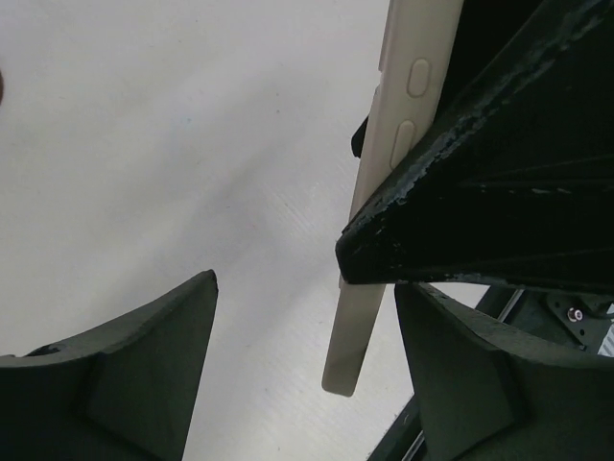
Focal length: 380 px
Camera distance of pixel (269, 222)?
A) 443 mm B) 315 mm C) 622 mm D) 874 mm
B
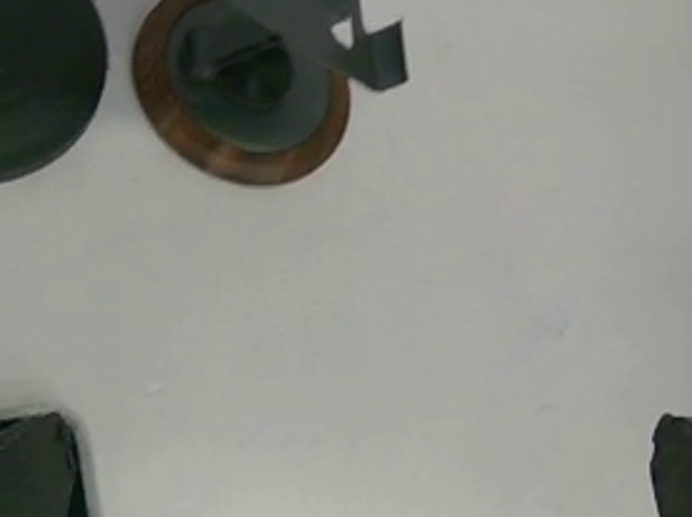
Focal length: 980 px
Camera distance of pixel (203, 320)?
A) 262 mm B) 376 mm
B
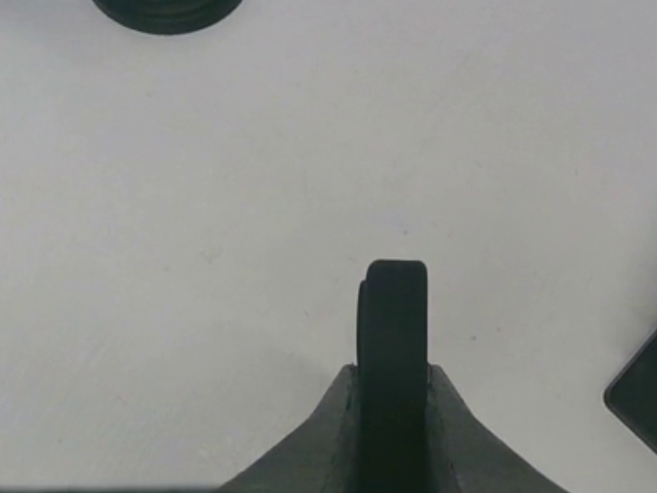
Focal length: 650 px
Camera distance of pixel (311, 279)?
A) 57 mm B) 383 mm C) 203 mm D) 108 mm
B
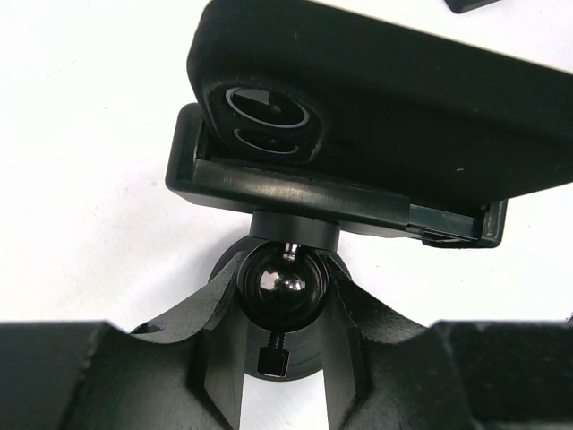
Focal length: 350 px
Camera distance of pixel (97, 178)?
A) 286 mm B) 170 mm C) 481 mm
A
